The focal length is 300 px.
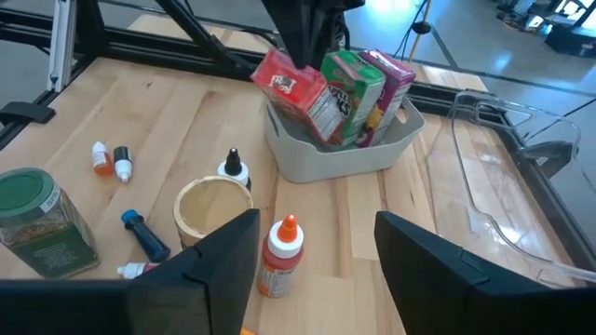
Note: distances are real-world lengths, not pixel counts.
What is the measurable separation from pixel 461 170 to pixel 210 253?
46.9 centimetres

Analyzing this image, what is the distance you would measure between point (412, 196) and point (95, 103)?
18.51 inches

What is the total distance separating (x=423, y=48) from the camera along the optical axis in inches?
109.37

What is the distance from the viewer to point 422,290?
75 mm

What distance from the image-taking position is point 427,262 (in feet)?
0.236

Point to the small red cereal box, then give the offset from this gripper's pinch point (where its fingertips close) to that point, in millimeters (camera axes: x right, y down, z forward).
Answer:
[291, 88], offset (-15, -102, 207)

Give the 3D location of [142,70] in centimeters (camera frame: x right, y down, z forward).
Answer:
(-25.7, -16.7, 50.6)

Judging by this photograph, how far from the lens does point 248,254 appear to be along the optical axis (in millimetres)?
87

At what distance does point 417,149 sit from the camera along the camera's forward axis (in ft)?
1.588

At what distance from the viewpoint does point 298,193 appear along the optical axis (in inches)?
15.23

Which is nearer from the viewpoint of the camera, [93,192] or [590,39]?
[93,192]

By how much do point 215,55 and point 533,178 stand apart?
544 millimetres

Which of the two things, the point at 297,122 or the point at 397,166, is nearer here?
the point at 297,122

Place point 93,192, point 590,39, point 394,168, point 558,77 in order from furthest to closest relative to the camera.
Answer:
point 590,39
point 558,77
point 394,168
point 93,192

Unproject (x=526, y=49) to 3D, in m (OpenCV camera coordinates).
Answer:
(2.439, -1.261, 3.159)

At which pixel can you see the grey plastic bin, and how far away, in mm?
(372, 157), 402 mm

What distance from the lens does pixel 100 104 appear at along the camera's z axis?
435 mm

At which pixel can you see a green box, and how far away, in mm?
(354,85), 363 mm

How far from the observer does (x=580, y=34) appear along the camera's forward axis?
314.3 cm

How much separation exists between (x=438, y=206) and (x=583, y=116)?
293.0cm
